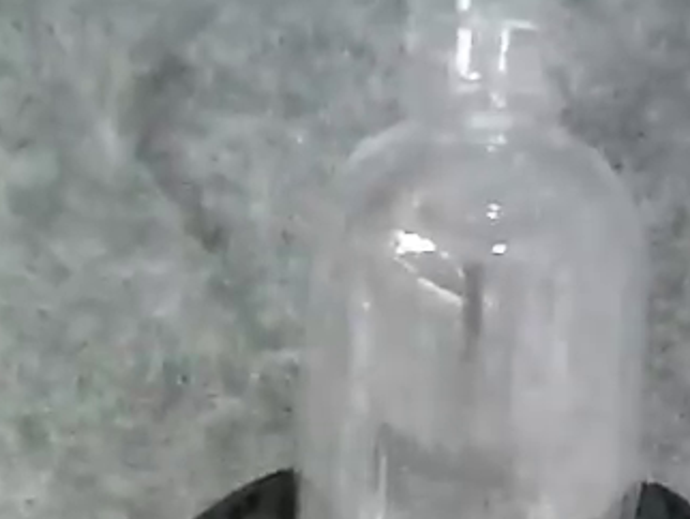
Point (532,309) has a depth from the camera of 12.7 cm.
Point (526,142) has a depth from the camera of 12.8 cm.
Point (388,50) has a depth from the camera of 13.6 cm.
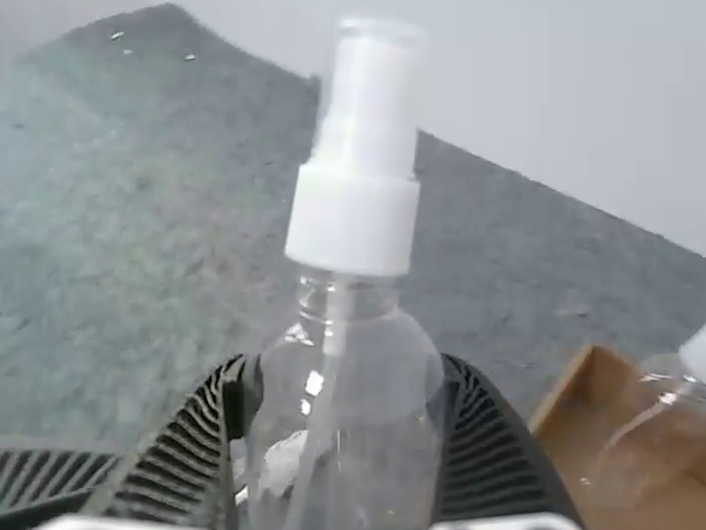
The round-shouldered bottle at (343,389) has a depth from the camera of 11.0 cm.
The box at (585,436) has a depth from the camera of 35.3 cm.
Point (578,226) has a depth from the camera of 50.3 cm.
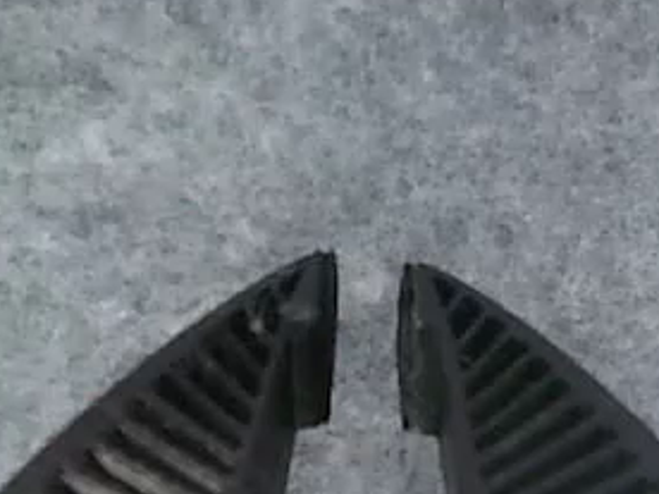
Point (20,337) has a depth from the camera of 20.0 cm.
Point (60,130) has a depth from the camera of 19.9 cm.
Point (519,63) has a depth from the camera of 20.0 cm.
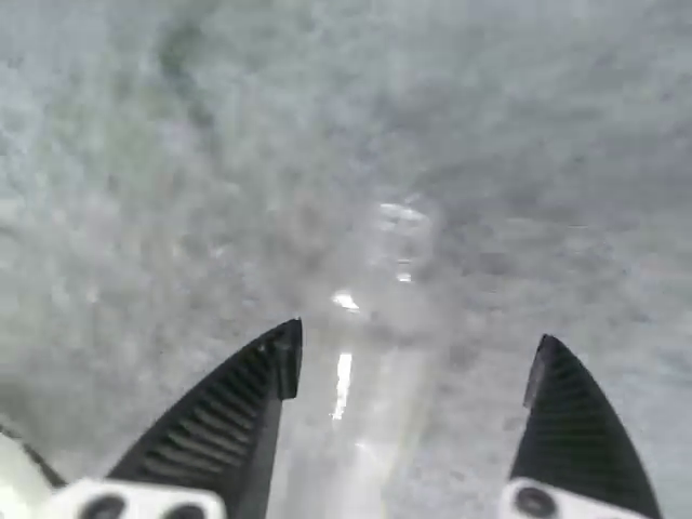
Point (95,55) has a depth from the camera of 13.5 cm.
Point (650,462) has a depth from the camera of 17.6 cm.
Point (136,222) has a depth from the camera of 15.6 cm.
